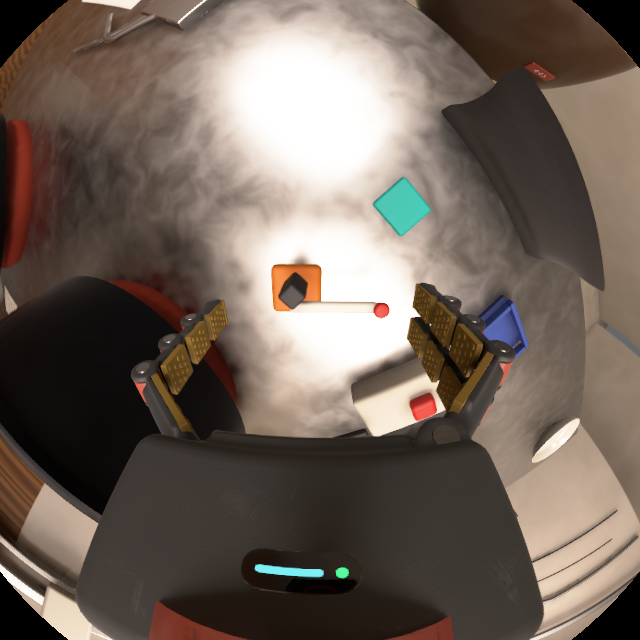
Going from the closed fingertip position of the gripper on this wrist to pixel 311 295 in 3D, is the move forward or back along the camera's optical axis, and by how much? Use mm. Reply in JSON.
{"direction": "forward", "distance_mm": 169}

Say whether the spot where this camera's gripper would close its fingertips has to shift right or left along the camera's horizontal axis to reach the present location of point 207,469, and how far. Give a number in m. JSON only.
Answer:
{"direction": "left", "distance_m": 0.022}

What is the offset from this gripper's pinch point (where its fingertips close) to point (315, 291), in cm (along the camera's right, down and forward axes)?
(-0.5, -3.3, 16.6)

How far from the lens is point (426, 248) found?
324mm

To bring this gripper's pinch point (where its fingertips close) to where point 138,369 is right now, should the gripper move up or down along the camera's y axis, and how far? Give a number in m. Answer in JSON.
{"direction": "down", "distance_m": 0.029}

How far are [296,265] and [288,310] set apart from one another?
6.6 cm

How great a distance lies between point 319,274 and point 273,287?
0.066m

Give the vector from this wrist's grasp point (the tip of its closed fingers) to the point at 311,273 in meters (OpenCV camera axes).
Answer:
(-0.010, -0.056, 0.155)

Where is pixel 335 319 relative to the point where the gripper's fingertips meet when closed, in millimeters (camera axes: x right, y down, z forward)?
(25, 6, 209)

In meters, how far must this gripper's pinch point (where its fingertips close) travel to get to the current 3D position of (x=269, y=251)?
0.196

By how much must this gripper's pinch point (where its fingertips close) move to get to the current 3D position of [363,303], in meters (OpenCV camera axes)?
(0.052, -0.013, 0.114)

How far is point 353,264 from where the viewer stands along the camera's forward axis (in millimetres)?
338

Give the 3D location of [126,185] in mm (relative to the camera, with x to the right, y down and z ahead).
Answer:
(-313, -218, 267)

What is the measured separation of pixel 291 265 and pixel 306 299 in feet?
0.170

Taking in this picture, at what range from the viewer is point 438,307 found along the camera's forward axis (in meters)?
0.125

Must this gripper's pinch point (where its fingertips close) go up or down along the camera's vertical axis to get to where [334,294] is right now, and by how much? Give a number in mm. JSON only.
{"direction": "up", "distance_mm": 31}

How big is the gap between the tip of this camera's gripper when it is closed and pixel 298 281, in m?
0.114

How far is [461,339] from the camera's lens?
10.2 cm

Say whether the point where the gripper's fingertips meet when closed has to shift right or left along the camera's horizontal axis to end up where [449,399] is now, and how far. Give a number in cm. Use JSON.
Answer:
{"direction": "right", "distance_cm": 6.8}

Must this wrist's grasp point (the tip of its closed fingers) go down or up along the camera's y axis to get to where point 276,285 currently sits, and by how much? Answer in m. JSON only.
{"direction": "up", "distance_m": 0.041}
